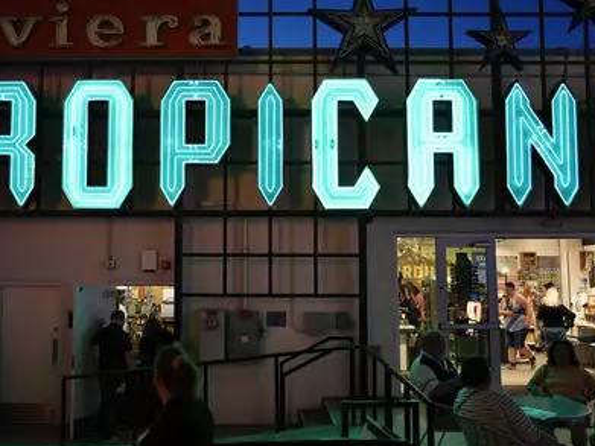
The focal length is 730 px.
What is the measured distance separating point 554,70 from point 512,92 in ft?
4.70

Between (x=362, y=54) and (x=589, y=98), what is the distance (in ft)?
11.7

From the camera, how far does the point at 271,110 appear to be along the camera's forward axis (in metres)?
10.7

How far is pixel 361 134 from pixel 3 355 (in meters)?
6.49

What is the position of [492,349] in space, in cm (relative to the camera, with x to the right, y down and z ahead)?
(300, 194, 1154)

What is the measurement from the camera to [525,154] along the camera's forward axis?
426 inches

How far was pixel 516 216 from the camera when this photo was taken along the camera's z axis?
1156 centimetres

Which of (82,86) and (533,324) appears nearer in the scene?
(82,86)

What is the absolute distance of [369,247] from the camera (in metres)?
11.4

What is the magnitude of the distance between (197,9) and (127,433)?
6.31 meters

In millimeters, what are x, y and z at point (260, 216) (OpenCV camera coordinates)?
(-563, -95, 11199)

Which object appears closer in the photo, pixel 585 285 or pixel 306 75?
pixel 306 75

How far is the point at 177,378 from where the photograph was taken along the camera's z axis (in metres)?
4.23

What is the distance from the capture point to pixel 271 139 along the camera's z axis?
10.6m

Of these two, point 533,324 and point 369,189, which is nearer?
point 369,189

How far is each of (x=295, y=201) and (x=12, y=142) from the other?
14.2ft

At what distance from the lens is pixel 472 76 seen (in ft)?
38.5

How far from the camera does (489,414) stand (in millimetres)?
5942

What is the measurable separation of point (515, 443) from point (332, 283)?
5.60m

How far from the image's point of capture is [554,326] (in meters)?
13.5

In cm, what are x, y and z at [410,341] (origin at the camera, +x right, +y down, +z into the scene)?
(190, 201, 1261)
